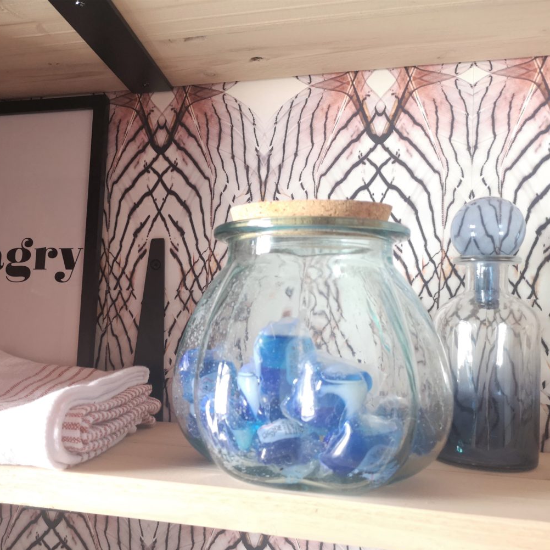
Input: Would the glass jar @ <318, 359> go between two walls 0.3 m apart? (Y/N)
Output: Y
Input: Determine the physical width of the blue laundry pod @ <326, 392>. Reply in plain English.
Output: Approximately 0.044 m.
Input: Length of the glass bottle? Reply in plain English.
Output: Roughly 0.191 m.
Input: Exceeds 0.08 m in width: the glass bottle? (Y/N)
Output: N
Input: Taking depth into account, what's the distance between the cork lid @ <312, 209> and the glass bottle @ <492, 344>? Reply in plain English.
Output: Somewhere around 0.179 m.
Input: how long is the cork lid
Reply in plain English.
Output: Probably 0.101 m.
